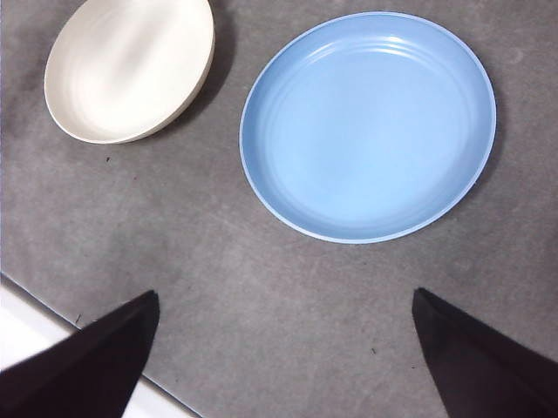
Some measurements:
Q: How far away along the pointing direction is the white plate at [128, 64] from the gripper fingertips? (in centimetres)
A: 34.1 centimetres
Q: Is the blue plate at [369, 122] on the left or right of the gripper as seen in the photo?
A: Right
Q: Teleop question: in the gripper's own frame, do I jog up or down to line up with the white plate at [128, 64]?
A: Up
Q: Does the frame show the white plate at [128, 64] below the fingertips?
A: No
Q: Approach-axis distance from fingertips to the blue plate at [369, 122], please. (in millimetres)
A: 235 millimetres
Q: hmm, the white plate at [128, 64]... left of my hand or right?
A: Left
